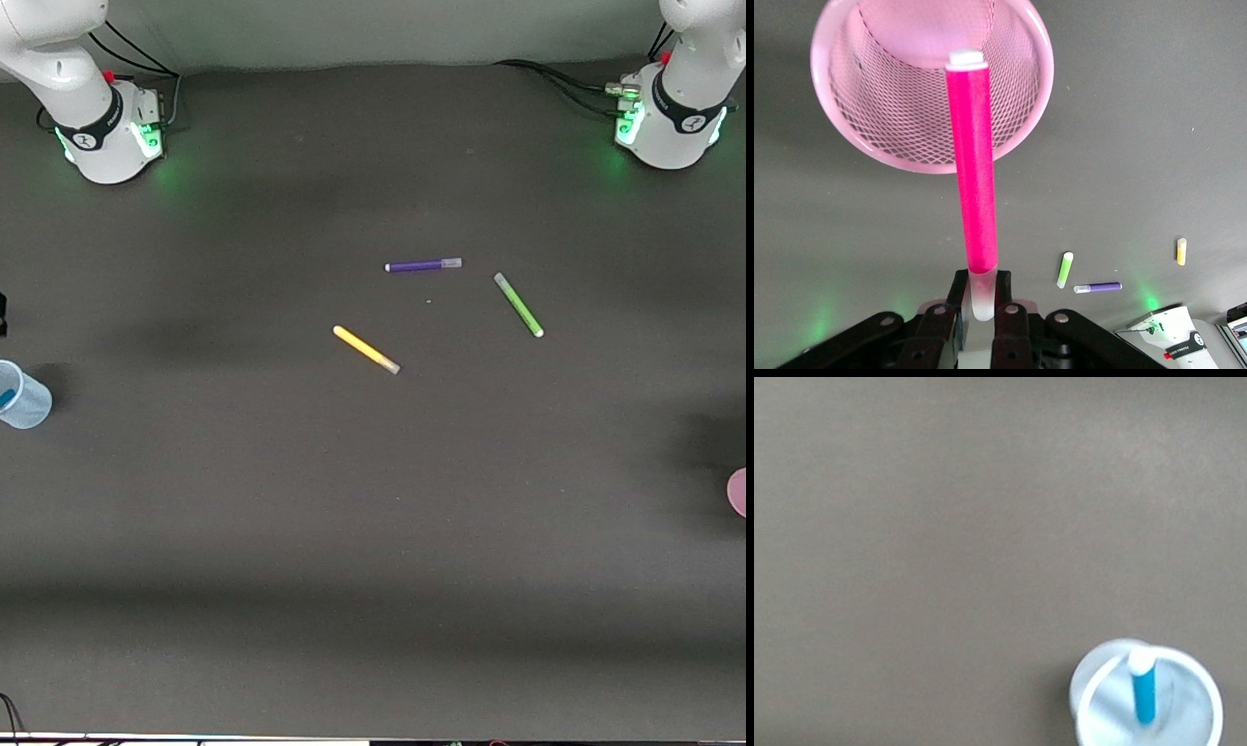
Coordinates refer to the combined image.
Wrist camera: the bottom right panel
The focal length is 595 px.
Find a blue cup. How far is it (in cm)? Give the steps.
Pixel: (1175, 740)
Edges: (1073, 716), (1223, 716)
Size in pixels = 1223 - 1073 = 150 px
Real size ≈ 9.3 cm
Depth = focal length × real size / size in pixels = 595 × 9.3 / 150 = 36.9 cm
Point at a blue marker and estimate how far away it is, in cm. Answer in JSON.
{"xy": [1144, 691], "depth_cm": 37.6}
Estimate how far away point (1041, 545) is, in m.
0.453
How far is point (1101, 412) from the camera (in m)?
0.445
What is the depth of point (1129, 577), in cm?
45.5
